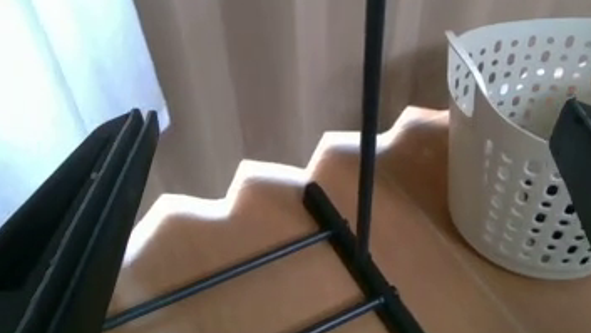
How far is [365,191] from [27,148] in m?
0.480

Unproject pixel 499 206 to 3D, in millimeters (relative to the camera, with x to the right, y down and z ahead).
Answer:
(321, 62, 852)

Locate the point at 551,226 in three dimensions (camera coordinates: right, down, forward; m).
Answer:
(0.389, 0.091, 0.819)

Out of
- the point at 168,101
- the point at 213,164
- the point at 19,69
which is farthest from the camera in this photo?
the point at 213,164

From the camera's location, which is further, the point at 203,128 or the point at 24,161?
the point at 203,128

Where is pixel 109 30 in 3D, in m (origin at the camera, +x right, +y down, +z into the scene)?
(-0.210, -0.155, 0.625)

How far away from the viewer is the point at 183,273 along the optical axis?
0.990 metres

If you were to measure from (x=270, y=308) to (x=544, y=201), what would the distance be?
0.468m

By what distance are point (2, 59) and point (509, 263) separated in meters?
0.817

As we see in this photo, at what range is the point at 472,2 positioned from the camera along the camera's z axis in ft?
3.388

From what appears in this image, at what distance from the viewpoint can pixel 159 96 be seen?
74.7 cm

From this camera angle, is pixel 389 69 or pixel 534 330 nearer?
pixel 534 330

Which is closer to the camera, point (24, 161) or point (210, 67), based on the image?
point (24, 161)

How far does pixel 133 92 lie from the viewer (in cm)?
69.7

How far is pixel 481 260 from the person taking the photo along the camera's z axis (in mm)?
979

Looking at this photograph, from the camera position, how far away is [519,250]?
2.927 ft

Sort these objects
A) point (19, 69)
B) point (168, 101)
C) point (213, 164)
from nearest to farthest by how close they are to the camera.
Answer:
point (19, 69) < point (168, 101) < point (213, 164)

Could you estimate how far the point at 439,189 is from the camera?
1110 millimetres

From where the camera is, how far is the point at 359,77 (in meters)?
1.082

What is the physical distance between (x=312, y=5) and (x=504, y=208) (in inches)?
17.69

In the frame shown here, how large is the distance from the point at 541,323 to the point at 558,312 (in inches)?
1.57

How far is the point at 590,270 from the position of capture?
91.5cm

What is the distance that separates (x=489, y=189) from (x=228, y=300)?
0.468 metres
